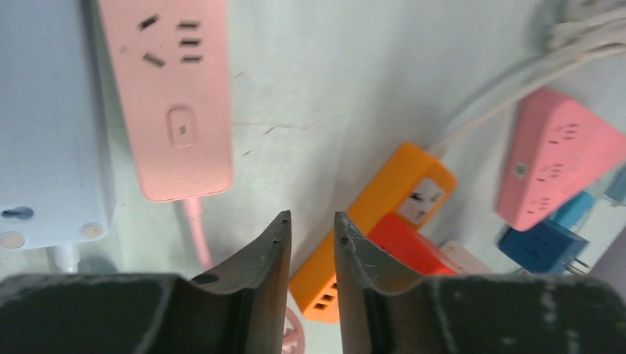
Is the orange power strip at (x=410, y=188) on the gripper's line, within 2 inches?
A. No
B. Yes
A
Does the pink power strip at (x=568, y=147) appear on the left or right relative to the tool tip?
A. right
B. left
A
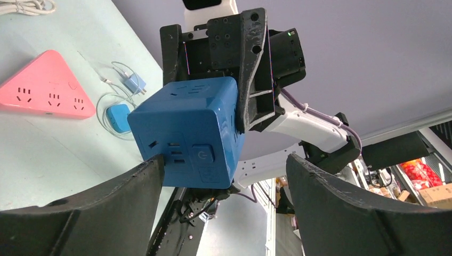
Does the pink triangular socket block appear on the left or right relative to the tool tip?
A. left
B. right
A
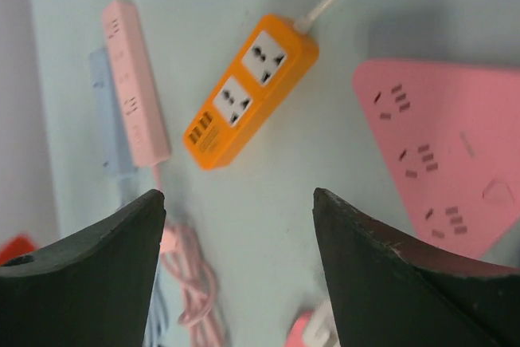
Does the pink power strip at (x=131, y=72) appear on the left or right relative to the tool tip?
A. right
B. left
B
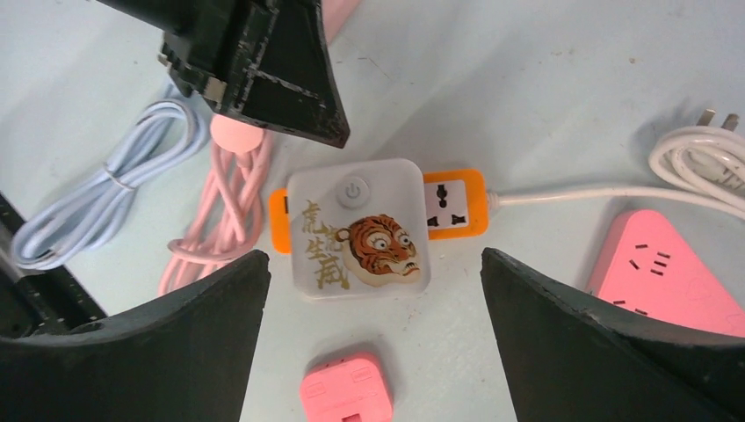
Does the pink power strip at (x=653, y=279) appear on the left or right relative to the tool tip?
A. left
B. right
B
